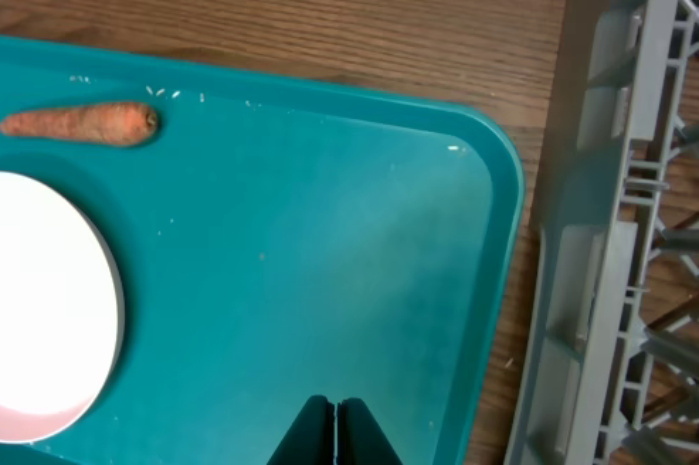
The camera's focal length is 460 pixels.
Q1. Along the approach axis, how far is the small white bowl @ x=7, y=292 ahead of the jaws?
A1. 21.3 centimetres.

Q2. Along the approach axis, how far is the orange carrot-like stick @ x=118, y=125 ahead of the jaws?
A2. 21.5 centimetres.

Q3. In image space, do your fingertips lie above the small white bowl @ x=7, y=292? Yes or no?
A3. No.

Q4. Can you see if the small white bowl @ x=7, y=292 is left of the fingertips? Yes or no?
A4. Yes.

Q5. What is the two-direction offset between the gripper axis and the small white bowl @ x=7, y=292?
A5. Left 23.6 centimetres and down 9.1 centimetres.

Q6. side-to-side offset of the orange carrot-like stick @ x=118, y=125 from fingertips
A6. Left 13.3 centimetres.

